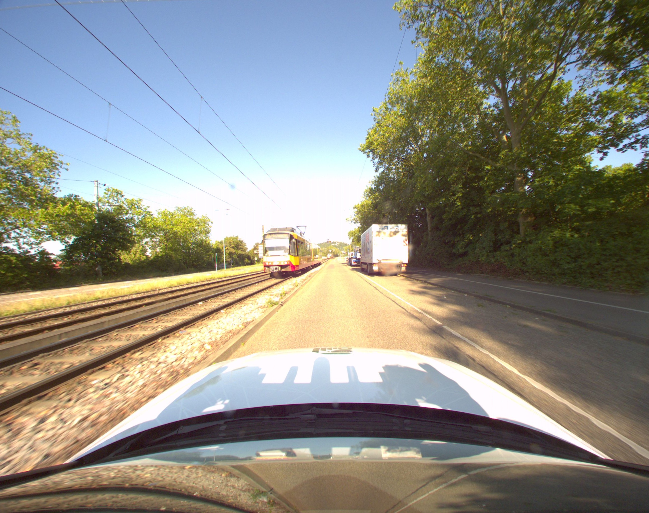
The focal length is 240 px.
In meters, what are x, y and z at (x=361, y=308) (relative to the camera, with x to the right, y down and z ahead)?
(0.95, 1.54, 7.06)

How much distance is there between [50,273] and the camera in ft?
78.9

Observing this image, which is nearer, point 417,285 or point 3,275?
point 417,285

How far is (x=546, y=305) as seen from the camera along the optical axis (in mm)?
6550

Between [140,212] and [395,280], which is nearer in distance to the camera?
[395,280]

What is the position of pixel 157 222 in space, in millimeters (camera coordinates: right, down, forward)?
(-28892, -5446, 40828)

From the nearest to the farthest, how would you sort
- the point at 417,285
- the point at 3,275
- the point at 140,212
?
the point at 417,285
the point at 3,275
the point at 140,212

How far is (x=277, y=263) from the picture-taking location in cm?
1703

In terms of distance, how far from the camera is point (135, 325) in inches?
228

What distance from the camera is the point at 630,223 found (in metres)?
10.5

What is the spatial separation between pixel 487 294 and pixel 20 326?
1352 cm

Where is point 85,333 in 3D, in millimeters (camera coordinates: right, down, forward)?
(-4767, 1512, 4758)

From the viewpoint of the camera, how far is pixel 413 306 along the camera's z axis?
288 inches

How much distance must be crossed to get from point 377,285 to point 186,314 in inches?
340

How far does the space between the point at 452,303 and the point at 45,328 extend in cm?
1050

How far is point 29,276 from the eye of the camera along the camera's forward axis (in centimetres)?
2079

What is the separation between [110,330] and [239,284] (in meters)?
8.67

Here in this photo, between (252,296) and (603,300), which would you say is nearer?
(603,300)

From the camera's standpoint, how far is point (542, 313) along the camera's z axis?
243 inches

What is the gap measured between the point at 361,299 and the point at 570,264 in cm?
824

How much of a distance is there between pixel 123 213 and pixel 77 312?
3269cm

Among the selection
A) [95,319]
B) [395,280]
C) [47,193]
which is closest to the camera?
[95,319]

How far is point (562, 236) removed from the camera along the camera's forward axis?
33.3 feet
